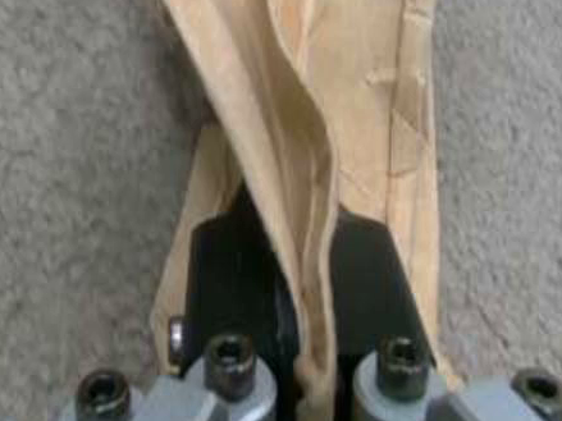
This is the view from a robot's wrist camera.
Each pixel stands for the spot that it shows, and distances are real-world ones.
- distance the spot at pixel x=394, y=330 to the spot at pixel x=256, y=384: 2.4 centimeters
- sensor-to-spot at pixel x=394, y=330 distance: 10.2 centimeters
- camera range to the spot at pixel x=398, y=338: 10.1 centimeters
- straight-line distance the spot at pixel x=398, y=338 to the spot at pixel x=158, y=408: 4.1 centimeters
